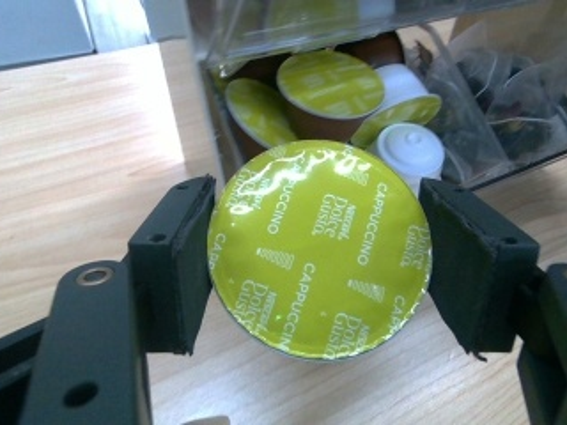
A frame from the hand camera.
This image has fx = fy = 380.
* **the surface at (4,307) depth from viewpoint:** 8.7 inches
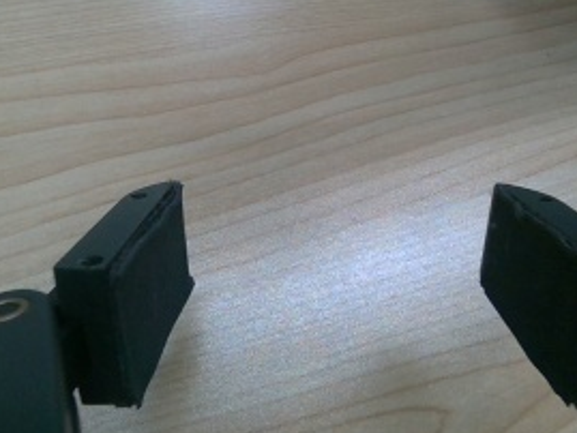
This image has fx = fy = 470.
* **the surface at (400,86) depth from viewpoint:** 6.7 inches
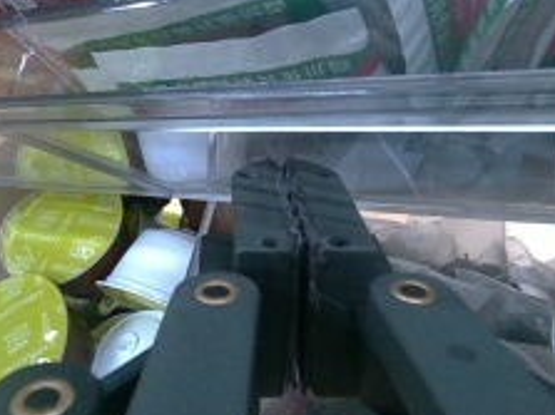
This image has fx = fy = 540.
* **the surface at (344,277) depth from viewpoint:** 3.2 inches
